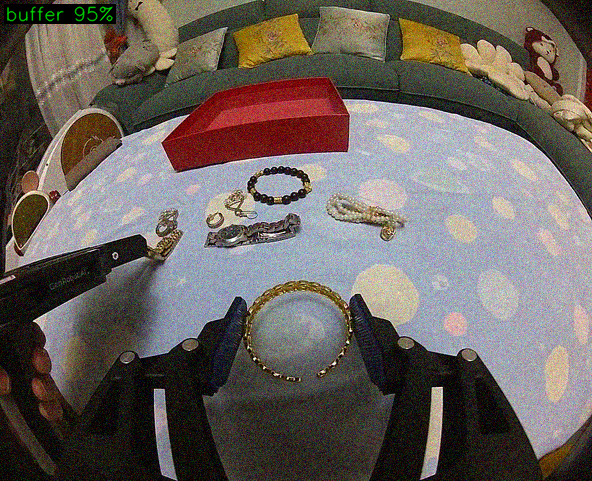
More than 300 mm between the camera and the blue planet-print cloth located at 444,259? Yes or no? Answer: no
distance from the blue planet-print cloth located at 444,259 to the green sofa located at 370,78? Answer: 897 mm
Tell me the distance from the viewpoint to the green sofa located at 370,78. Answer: 718 mm
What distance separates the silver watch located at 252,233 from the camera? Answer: 186 mm
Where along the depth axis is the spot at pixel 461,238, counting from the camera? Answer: 162 mm
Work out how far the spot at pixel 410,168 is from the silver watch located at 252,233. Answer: 187 mm
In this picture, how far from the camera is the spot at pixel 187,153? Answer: 257 mm
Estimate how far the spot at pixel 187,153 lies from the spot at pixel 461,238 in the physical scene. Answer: 321 mm
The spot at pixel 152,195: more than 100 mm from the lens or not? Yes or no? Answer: yes
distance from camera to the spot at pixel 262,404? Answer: 106 mm
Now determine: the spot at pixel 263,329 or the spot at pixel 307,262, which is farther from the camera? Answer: the spot at pixel 307,262
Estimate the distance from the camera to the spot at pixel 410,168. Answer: 228 mm
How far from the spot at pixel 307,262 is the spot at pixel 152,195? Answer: 230 mm
